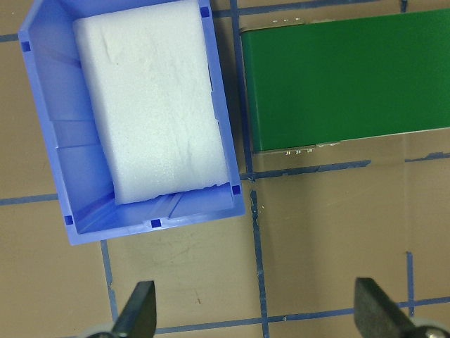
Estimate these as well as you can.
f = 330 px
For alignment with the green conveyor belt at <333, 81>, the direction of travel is right.
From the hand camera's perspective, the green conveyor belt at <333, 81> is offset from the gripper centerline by 14 cm up.
